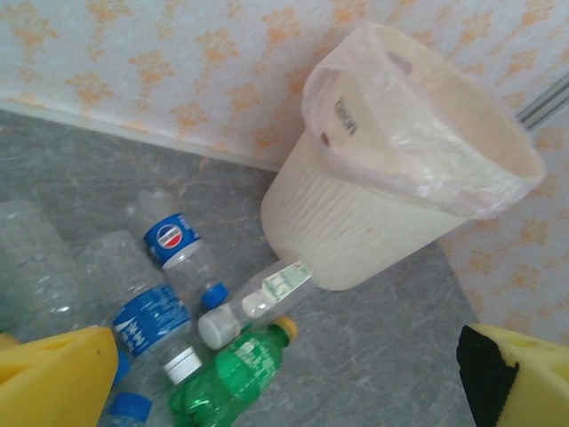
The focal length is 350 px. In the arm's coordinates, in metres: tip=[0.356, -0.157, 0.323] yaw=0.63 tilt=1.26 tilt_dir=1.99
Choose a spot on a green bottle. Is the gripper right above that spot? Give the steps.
Green bottle: at (227, 378)
Where the gripper would land: below the image
Offset right in the image ≈ 0.088 m
Offset up in the image ≈ 0.075 m
Image right, in the arm's axes = (cos(yaw), sin(yaw)) = (cos(0.63), sin(0.63)) = (0.808, 0.589)
Image up, in the arm's axes = (-sin(yaw), cos(yaw)) = (-0.589, 0.808)
Move = offset right · image right + offset up · image up = 0.088 · (0.808, 0.589) + 0.075 · (-0.589, 0.808) = (0.027, 0.112) m
Goal = tip + move = (0.356, -0.157) + (0.027, 0.112) = (0.383, -0.045) m
Distance to move = √(0.027² + 0.112²) = 0.115 m
Lined up (within 0.02 m)? 0.115 ≥ 0.02, so no
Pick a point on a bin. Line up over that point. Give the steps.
Bin: at (356, 222)
Where the gripper would land: below the image
Offset right in the image ≈ 0.189 m
Offset up in the image ≈ 0.239 m
Image right, in the arm's axes = (cos(yaw), sin(yaw)) = (cos(0.63), sin(0.63)) = (0.808, 0.589)
Image up, in the arm's axes = (-sin(yaw), cos(yaw)) = (-0.589, 0.808)
Move = offset right · image right + offset up · image up = 0.189 · (0.808, 0.589) + 0.239 · (-0.589, 0.808) = (0.012, 0.304) m
Goal = tip + move = (0.356, -0.157) + (0.012, 0.304) = (0.368, 0.147) m
Distance to move = √(0.012² + 0.304²) = 0.304 m
Lined up to begin with (within 0.02 m)? 0.304 ≥ 0.02, so no
